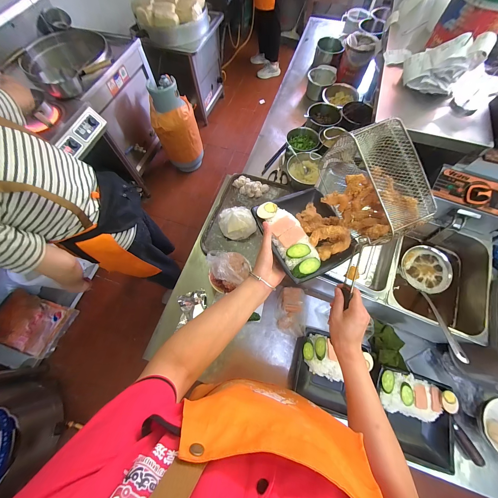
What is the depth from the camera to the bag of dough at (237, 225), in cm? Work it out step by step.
Edge pixels: (218, 223), (256, 223)
Actual size parallel to the image plane ≈ 14.7 cm
Size in the image = 256 − 218 = 38 px
Focal length ≈ 210 px
Depth = focal length × actual size / size in the image = 210 × 14.7 / 38 = 81.2 cm
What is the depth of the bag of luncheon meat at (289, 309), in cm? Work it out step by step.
Edge pixels: (291, 286), (291, 335)
Actual size parallel to the image plane ≈ 16.6 cm
Size in the image = 335 − 286 = 49 px
Depth = focal length × actual size / size in the image = 210 × 16.6 / 49 = 71.1 cm
